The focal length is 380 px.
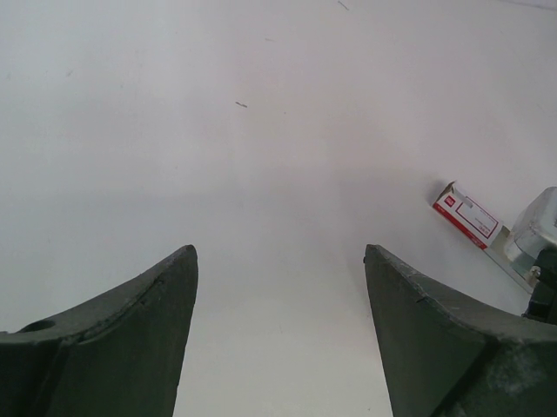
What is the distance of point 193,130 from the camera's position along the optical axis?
35.4 centimetres

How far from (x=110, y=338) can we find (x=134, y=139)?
0.29 metres

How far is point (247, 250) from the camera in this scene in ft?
1.02

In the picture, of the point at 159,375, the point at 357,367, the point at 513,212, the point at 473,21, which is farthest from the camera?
the point at 473,21

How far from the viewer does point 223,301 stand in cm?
28.6

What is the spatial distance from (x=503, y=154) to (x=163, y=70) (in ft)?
1.35

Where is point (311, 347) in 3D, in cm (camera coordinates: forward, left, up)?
(28.6, -2.5, -10.7)

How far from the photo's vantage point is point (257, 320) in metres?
0.29

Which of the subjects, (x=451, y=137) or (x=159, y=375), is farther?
(x=451, y=137)

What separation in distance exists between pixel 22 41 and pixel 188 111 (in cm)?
16.4

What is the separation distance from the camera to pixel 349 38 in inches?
19.27

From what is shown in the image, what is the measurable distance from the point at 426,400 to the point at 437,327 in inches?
0.79

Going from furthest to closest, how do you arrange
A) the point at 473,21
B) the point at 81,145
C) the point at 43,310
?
the point at 473,21 → the point at 81,145 → the point at 43,310

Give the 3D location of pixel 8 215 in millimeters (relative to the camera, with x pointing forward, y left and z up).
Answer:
(275, 196, -5)

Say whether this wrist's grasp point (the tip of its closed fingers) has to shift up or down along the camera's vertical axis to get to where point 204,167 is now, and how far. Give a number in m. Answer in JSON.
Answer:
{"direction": "up", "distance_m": 0.055}

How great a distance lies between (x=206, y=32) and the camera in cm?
42.3

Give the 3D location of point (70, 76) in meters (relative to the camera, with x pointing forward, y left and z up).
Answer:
(0.346, 0.190, 0.121)

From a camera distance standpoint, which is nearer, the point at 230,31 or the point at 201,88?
the point at 201,88

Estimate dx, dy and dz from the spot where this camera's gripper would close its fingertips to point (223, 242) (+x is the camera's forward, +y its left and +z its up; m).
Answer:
(0.159, 0.046, -0.010)

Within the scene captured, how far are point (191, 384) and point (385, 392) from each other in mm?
147

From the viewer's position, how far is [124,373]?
8.0cm

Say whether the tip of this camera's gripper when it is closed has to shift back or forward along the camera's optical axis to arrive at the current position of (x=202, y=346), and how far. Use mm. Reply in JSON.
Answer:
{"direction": "forward", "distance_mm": 118}

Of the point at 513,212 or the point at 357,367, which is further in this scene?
the point at 513,212

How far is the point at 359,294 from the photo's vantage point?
318 mm

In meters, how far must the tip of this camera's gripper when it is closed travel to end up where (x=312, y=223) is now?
0.19

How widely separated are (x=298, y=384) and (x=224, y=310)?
76 mm

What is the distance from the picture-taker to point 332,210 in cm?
35.3
